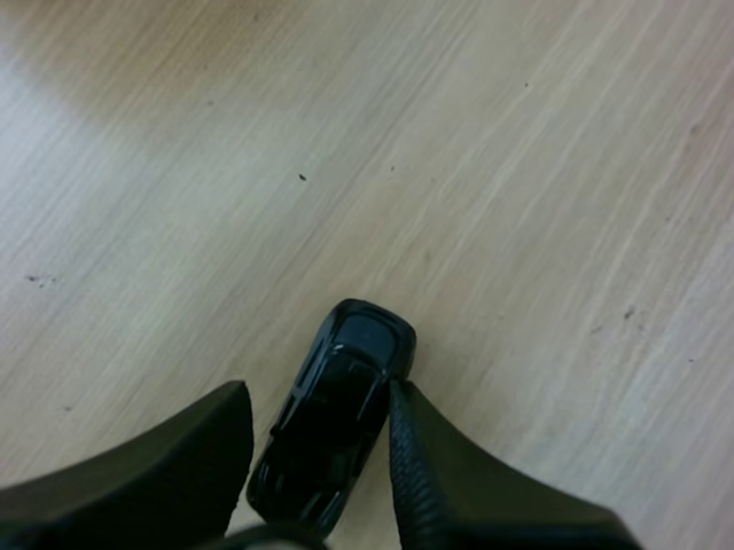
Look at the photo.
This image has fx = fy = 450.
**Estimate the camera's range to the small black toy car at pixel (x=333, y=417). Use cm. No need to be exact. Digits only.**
12

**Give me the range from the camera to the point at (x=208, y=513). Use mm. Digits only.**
91

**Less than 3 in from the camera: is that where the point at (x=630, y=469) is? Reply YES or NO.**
NO

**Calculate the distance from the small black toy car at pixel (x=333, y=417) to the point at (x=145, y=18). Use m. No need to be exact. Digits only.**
0.15

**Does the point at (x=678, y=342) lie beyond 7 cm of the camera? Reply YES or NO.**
YES

